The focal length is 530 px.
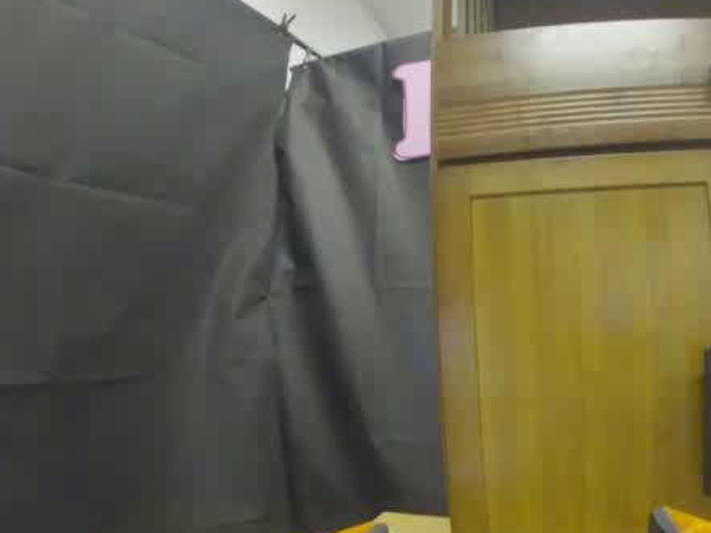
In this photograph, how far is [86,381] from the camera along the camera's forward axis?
39.91 inches

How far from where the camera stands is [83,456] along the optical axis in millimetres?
950

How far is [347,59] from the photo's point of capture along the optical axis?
1707mm

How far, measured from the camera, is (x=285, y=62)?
1772 mm

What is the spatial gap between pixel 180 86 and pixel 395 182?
0.719 meters

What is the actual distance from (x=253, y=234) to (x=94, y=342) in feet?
2.047

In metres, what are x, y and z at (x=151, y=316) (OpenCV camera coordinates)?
(-0.501, 0.132, 1.187)

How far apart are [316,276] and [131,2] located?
108.0 cm

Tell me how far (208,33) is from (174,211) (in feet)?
2.217

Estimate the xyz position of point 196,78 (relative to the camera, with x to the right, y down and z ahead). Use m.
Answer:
(-0.505, -0.614, 1.413)

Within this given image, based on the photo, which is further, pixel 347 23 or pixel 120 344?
pixel 347 23

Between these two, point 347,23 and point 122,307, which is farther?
point 347,23

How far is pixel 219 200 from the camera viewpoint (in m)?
1.437

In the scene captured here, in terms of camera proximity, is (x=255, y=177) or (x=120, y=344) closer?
(x=120, y=344)

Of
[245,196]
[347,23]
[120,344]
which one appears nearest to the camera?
[120,344]

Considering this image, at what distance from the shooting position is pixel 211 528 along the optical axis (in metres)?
1.124

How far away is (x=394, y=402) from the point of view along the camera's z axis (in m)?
1.397

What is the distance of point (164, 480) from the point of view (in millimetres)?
1085

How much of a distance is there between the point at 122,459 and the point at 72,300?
15.77 inches

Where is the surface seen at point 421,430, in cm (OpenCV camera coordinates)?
(16.4, 51.1, 135.7)

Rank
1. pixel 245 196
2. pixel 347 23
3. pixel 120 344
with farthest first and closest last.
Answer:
pixel 347 23 → pixel 245 196 → pixel 120 344

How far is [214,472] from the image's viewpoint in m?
1.196

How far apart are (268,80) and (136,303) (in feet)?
3.227
